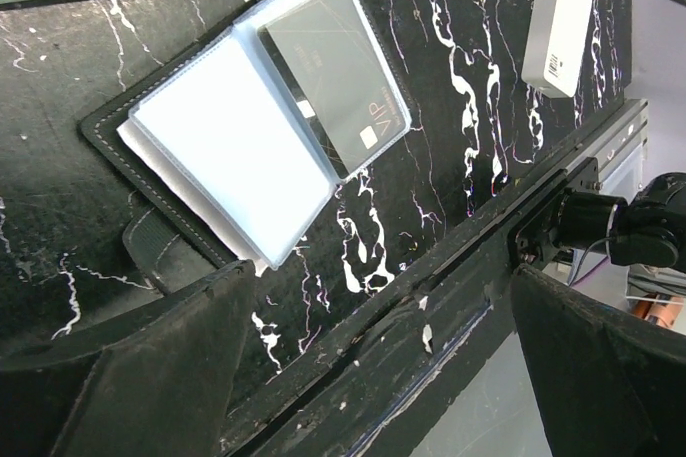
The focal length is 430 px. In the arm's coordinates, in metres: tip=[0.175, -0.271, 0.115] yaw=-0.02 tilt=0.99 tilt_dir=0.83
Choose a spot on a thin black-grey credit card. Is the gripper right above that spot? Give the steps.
Thin black-grey credit card: pixel (317, 44)
Spot straight below the gripper: (259, 234)
Error right in the image ≈ 0.033 m
Error up in the image ≈ 0.090 m
Image right, in the arm's axes = (cos(yaw), sin(yaw)) = (cos(-0.02), sin(-0.02)) = (1.000, -0.020)
Image up, in the arm's axes = (-sin(yaw), cos(yaw)) = (0.020, 1.000)
Move = error right × image right + error up × image up = 0.033 × (1.000, -0.020) + 0.090 × (0.020, 1.000) = (0.035, 0.089) m
Goal = tip + move = (0.175, -0.271) + (0.035, 0.089) = (0.210, -0.182) m
Distance to move = √(0.035² + 0.089²) = 0.096 m
Lined up (within 0.02 m)? 0.096 ≥ 0.02, so no
